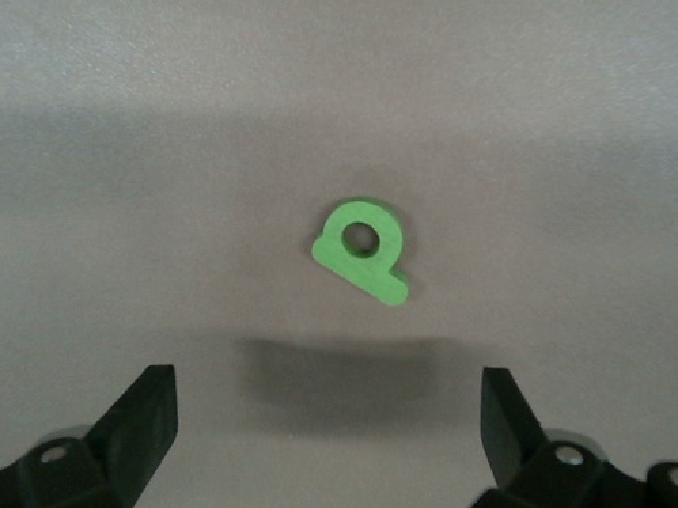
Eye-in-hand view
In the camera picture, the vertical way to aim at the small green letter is up.
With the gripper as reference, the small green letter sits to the right.
